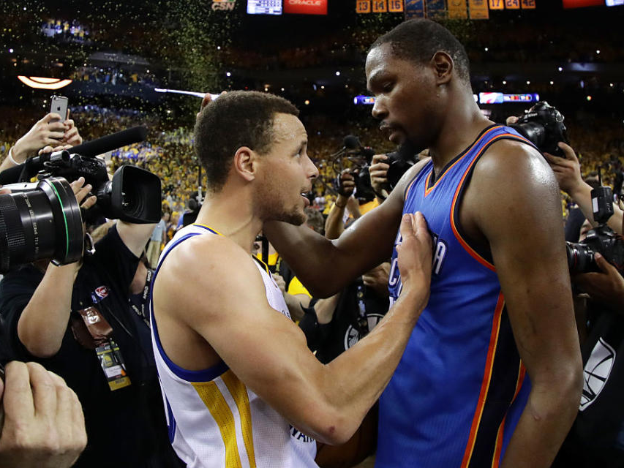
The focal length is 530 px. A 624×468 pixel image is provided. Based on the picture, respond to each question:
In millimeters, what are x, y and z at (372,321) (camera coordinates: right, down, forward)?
(321, 462, 2806)

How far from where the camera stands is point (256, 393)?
1202mm

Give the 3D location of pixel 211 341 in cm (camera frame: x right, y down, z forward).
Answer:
(-23, 25, 122)

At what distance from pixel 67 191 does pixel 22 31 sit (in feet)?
64.0

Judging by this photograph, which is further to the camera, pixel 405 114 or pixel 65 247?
pixel 405 114

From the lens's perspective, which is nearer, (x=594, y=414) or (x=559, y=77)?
(x=594, y=414)

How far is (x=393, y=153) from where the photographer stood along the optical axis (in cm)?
246

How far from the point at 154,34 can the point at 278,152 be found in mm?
19875

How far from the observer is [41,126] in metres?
2.48

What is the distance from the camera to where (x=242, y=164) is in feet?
5.06

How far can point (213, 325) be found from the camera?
47.9 inches

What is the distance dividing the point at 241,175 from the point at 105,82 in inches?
778

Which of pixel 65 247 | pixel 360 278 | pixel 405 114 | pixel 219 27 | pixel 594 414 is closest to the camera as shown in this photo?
pixel 65 247

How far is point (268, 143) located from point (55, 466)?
1.01 metres

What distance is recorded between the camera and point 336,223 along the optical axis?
3759mm

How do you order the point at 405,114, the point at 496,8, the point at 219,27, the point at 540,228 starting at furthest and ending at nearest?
the point at 219,27
the point at 496,8
the point at 405,114
the point at 540,228

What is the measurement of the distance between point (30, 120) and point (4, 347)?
18868 mm

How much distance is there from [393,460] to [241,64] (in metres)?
21.0

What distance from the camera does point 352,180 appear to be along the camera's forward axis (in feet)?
10.7

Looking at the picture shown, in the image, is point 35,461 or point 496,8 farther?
point 496,8

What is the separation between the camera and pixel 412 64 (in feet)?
5.36

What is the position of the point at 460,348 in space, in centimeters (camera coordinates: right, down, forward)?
(41, 32, 148)

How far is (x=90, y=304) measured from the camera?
7.35 feet
